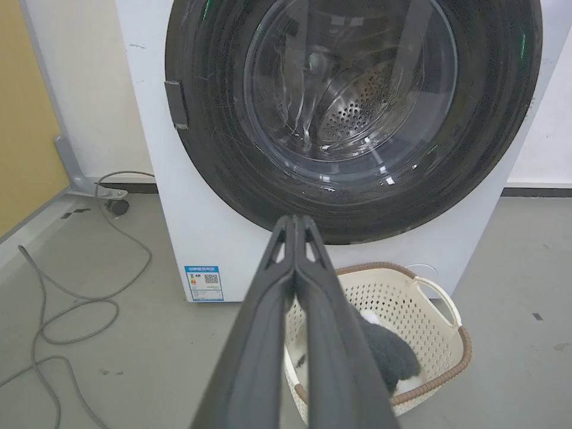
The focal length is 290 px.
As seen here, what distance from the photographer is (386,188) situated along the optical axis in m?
0.483

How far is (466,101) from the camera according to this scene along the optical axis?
1.295 ft

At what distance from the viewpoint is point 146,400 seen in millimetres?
535

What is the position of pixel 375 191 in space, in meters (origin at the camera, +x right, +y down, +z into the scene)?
(0.151, -0.038, 0.487)

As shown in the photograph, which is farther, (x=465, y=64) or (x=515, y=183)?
(x=515, y=183)

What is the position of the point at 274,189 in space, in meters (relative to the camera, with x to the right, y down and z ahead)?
(-0.020, -0.040, 0.477)

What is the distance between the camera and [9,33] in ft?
2.461

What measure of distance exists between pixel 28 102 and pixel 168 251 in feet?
1.934

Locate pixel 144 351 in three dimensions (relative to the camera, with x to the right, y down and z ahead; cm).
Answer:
(-29.0, 28.1, 61.2)

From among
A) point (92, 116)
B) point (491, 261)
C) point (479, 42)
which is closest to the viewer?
point (479, 42)

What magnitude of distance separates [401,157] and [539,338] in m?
0.542

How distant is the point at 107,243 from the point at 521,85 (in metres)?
1.041

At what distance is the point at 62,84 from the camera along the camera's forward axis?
916 mm

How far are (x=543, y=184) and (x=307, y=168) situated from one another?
1.121 m

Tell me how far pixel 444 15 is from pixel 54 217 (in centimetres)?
120.2

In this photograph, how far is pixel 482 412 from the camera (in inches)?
19.58

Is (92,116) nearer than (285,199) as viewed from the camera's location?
No

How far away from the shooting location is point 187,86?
37.8cm

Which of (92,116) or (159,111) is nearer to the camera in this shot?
(159,111)

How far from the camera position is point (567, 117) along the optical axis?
927mm

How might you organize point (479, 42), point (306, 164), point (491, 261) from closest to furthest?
point (479, 42) → point (306, 164) → point (491, 261)

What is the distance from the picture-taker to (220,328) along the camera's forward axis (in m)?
0.651

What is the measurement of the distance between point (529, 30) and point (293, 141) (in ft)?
1.146
